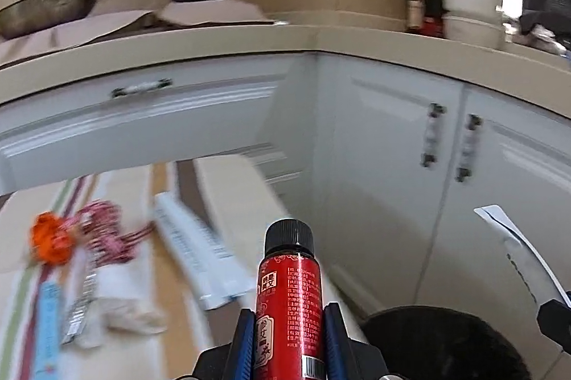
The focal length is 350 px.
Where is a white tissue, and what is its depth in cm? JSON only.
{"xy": [118, 314], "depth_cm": 19.9}
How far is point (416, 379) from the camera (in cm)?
48.1
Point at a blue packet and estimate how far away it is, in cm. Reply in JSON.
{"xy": [47, 342], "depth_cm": 18.4}
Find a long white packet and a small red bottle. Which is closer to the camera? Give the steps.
Long white packet: pixel (198, 260), depth ~ 25.6 cm
Small red bottle: pixel (288, 305), depth ~ 11.1 cm
Comparison: 11.1 < 25.6
Closer: small red bottle
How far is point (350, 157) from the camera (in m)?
0.79
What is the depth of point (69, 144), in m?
0.56
